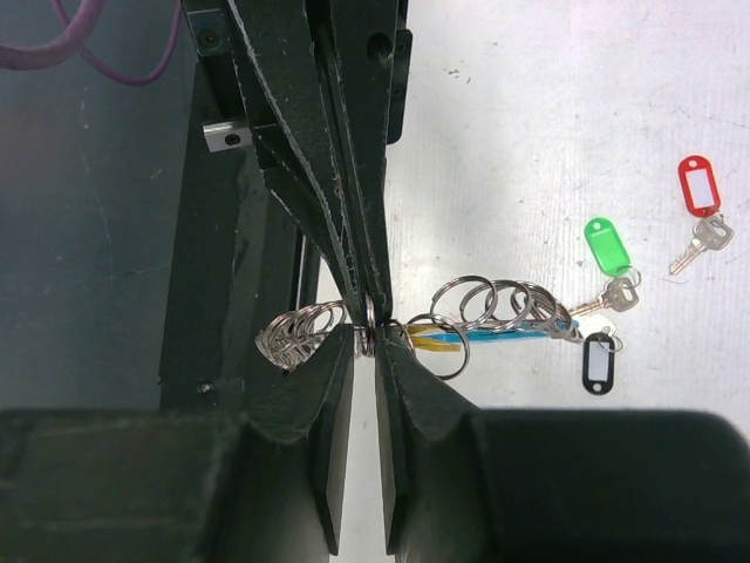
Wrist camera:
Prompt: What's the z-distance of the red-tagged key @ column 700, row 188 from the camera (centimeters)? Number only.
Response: 35.2

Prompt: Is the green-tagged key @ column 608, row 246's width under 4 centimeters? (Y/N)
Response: Y.

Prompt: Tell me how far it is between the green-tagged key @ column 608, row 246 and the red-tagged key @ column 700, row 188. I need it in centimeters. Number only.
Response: 8.0

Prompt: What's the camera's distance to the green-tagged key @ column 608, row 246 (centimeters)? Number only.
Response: 36.3

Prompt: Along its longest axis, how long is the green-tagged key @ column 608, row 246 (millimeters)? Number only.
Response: 51

